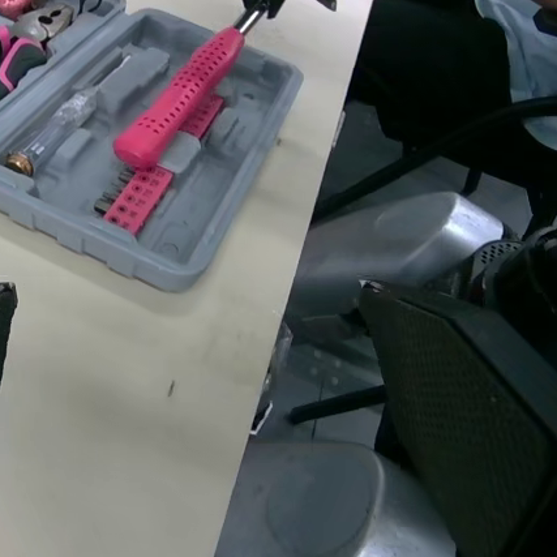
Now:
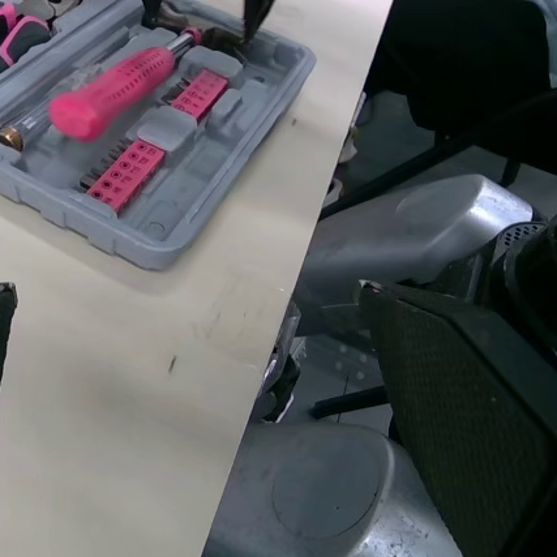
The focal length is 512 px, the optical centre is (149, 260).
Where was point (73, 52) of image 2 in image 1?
[72, 75]
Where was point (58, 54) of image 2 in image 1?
[57, 76]
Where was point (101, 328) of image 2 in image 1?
[127, 353]
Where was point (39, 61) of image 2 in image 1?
[40, 85]
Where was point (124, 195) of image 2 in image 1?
[140, 218]
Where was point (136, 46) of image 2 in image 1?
[131, 67]
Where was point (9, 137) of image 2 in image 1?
[20, 164]
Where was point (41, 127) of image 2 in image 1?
[48, 151]
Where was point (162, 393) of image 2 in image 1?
[194, 414]
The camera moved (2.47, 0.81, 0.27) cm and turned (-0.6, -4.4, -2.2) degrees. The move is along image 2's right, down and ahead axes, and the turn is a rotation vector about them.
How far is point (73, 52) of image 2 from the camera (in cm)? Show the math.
Match in image 1: (72, 75)
Lens distortion: small
With the camera's turn undone = (72, 75) rotated by (0.6, 4.4, 2.2) degrees = (119, 68)
Parallax in x = 119 - 73 = 46 px
Pixels from centre = 119 - 149 = -30 px
Depth = (focal length × move right - pixels from centre × move ahead) / parallax = (512 × 2.47 - (-30) × 0.27) / 46 = (1264.64 - (-8.1)) / 46 = 1272.74 / 46 = 27.7 cm
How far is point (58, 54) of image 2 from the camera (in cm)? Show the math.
Match in image 1: (57, 76)
Lens distortion: small
With the camera's turn undone = (57, 76) rotated by (0.6, 4.4, 2.2) degrees = (104, 69)
Parallax in x = 104 - 58 = 46 px
Pixels from centre = 104 - 149 = -45 px
Depth = (focal length × move right - pixels from centre × move ahead) / parallax = (512 × 2.47 - (-45) × 0.27) / 46 = (1264.64 - (-12.15)) / 46 = 1276.79 / 46 = 27.8 cm
